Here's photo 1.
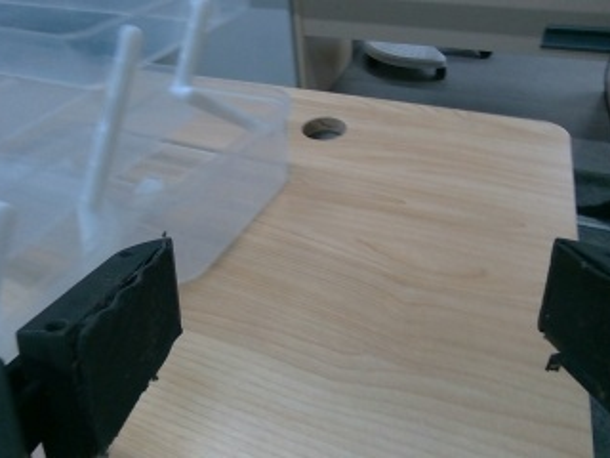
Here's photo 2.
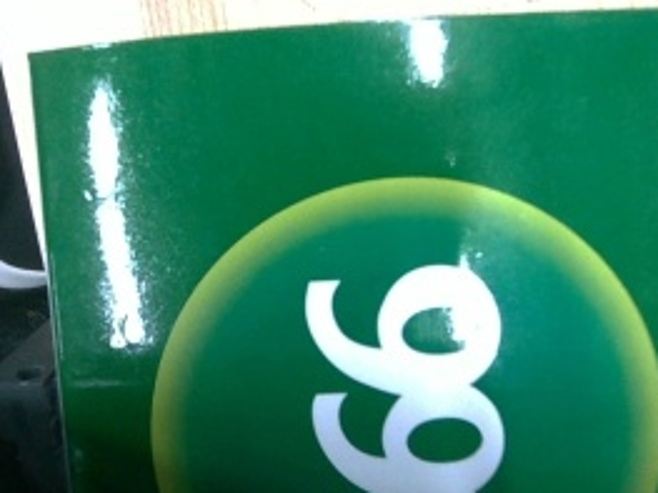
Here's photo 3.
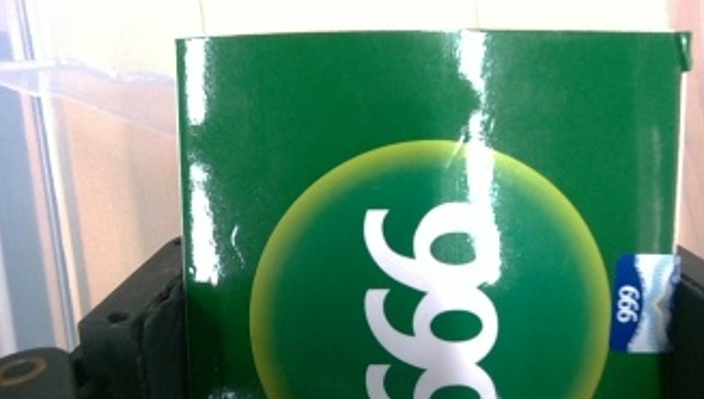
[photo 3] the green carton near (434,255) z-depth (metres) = 0.07
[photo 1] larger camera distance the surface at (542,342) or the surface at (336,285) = surface at (336,285)
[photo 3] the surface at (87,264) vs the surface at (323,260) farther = surface at (87,264)
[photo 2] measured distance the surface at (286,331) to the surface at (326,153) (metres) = 0.02
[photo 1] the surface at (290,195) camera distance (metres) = 0.38
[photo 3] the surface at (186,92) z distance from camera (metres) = 0.07
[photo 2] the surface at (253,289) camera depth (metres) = 0.06
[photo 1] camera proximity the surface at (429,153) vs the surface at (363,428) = surface at (363,428)
